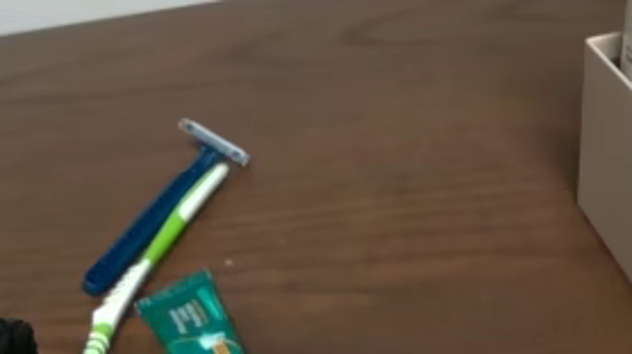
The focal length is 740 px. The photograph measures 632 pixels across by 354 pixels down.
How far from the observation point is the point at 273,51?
528 mm

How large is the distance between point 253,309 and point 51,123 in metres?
0.233

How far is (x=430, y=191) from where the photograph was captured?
383 millimetres

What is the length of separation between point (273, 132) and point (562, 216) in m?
0.178

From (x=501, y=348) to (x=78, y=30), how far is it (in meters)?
0.447

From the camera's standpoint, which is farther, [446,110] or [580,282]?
[446,110]

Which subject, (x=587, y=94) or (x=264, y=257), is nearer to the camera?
(x=587, y=94)

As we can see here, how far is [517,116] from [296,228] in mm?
146

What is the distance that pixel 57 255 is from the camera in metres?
0.391

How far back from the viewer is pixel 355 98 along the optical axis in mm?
463

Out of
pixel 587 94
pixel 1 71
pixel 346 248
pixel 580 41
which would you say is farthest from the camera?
pixel 1 71

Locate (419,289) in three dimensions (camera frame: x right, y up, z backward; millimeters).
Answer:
(47, -49, -333)

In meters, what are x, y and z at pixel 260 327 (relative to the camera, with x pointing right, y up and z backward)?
(-0.023, -0.064, -0.330)

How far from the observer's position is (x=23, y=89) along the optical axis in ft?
1.770

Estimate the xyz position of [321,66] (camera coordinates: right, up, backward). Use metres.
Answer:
(0.005, 0.076, -0.500)

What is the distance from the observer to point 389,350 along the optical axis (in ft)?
1.014

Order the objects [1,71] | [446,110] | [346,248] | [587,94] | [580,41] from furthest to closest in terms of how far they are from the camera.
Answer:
[1,71], [580,41], [446,110], [346,248], [587,94]

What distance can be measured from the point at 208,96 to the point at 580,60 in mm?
245

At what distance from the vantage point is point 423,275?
1.110 ft

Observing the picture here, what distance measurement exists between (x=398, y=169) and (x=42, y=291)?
0.615 ft

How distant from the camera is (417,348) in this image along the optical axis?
308 mm

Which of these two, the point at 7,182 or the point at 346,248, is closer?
the point at 346,248

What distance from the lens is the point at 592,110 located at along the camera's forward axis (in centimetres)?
31.4
